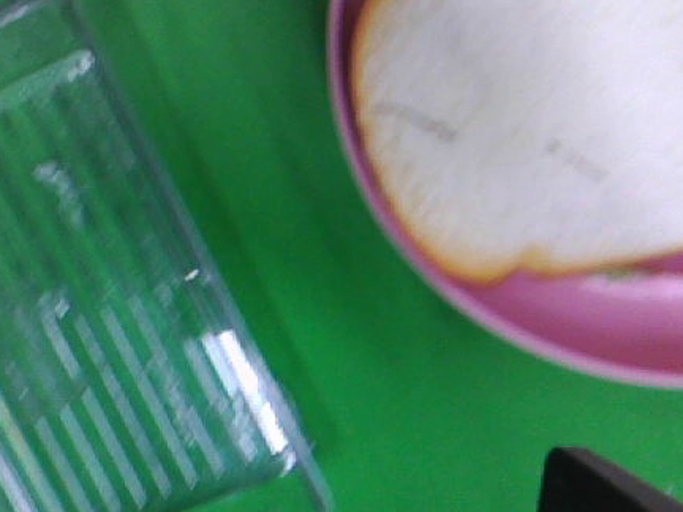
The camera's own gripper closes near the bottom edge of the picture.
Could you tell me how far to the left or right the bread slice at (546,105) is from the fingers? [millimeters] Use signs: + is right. 97
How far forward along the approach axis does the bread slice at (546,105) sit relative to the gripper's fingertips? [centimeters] 13.8
